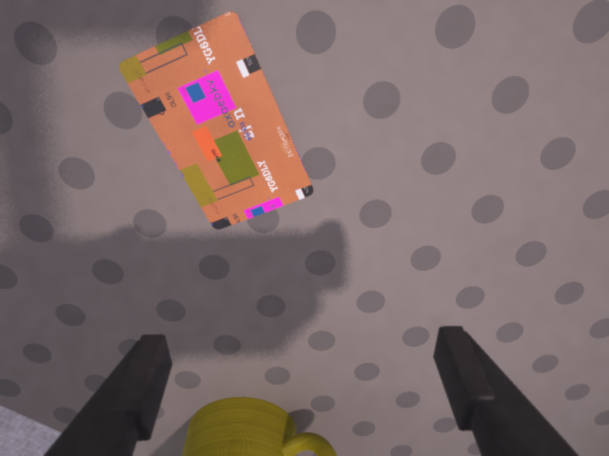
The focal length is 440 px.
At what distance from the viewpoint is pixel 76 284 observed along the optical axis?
0.234m

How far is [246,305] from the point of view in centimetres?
24.5

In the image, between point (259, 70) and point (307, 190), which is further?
point (307, 190)

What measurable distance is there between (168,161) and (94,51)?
0.172 ft

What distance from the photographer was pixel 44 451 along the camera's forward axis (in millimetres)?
1551

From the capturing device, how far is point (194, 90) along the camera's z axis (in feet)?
0.606

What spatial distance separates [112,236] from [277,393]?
14.3 cm

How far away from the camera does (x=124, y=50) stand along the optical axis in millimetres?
177

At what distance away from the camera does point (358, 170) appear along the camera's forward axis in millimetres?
206

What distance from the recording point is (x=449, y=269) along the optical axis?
0.236 metres

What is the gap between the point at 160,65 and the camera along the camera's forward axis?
17.9 cm

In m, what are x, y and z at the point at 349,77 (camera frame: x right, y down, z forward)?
(0.019, -0.064, 0.185)

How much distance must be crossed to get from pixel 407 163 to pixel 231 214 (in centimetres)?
8.8

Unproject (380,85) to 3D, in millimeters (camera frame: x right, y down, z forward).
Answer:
(32, -61, 187)

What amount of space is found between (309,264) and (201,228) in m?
0.059

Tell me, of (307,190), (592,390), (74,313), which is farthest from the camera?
(592,390)

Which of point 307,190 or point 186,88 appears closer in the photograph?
point 186,88
